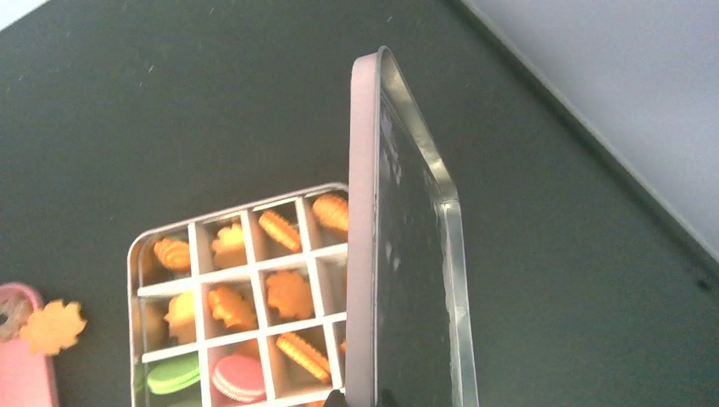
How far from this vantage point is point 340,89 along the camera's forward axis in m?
0.345

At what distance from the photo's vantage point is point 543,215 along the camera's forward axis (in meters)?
0.291

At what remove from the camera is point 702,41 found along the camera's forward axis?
22.6 centimetres

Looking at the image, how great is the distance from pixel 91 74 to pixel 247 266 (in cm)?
31.4

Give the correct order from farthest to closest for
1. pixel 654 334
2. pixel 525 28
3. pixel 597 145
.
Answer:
pixel 525 28, pixel 597 145, pixel 654 334

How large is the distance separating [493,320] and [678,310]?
0.129 metres

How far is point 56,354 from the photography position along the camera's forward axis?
1.047 feet

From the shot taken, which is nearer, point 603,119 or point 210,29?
point 603,119

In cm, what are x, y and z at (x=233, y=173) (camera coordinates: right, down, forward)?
(-11.2, -2.9, 33.9)

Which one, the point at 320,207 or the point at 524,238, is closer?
the point at 320,207

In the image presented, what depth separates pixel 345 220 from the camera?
0.860ft

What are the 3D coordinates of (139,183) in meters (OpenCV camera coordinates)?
(-0.208, -0.020, 0.351)

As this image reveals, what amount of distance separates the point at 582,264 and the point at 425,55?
8.80 inches

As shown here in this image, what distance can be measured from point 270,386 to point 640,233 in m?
0.292

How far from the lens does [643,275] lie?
269mm

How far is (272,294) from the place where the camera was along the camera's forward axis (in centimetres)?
25.9

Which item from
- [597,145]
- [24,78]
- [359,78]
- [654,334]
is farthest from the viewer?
[24,78]

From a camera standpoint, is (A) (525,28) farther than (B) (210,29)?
No

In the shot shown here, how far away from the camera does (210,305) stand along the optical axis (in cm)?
26.4

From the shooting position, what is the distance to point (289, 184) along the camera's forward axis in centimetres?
32.8

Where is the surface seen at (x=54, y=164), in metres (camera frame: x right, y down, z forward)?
(-0.309, -0.042, 0.373)

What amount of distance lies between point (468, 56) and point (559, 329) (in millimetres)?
243

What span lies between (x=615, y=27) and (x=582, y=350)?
0.238 metres
